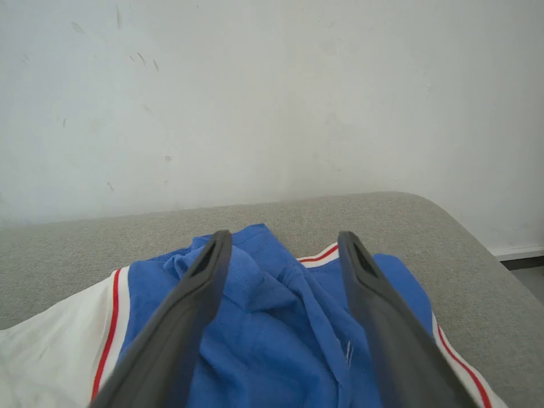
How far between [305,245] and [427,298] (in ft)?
0.456

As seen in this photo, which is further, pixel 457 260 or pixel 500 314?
pixel 457 260

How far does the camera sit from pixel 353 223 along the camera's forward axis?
0.368 meters

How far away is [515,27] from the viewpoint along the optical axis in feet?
1.278

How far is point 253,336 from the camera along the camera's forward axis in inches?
7.79

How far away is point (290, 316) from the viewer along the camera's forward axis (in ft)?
0.722

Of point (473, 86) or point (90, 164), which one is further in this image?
point (90, 164)

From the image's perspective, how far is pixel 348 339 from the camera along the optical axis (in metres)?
0.201

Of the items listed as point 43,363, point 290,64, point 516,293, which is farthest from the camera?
point 290,64

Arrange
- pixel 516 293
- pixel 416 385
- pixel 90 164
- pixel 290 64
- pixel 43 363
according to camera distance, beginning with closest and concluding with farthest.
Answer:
pixel 416 385, pixel 43 363, pixel 516 293, pixel 290 64, pixel 90 164

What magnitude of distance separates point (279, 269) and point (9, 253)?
14.59 inches

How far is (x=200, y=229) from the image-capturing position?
380 mm

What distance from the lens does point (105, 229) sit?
0.405 metres

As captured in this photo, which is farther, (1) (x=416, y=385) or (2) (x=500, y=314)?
(2) (x=500, y=314)

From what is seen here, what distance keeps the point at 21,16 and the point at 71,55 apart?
0.076m

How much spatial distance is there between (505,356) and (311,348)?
160 mm

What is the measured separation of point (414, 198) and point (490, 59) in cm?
25.0

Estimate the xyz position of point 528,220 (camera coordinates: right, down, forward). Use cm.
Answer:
(58.4, 3.7, 59.8)

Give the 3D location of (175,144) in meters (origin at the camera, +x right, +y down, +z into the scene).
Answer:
(-0.167, -0.104, 0.494)

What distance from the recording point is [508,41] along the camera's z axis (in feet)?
1.309

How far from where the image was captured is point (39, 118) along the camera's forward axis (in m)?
0.466

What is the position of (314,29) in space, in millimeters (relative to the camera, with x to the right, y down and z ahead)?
(61, -253, 398)

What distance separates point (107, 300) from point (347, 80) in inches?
16.95
